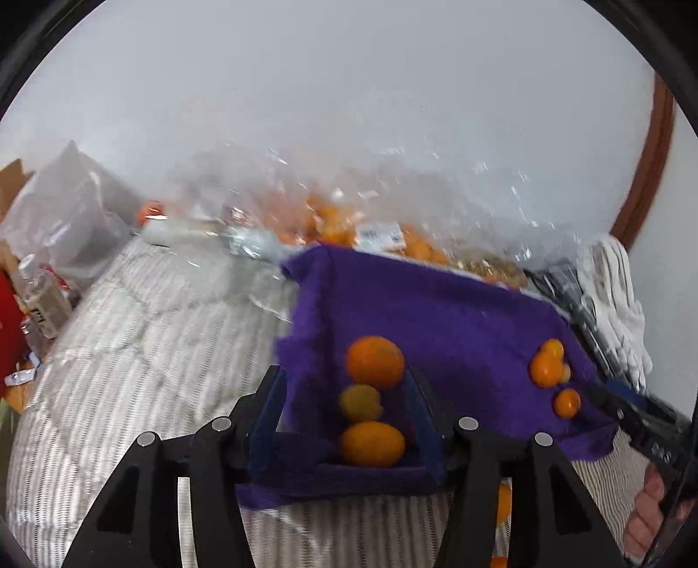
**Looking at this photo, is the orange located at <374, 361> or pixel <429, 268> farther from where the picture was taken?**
Pixel <429, 268>

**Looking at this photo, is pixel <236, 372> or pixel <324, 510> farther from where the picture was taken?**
Pixel <236, 372>

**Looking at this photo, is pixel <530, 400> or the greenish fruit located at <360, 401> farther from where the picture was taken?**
Pixel <530, 400>

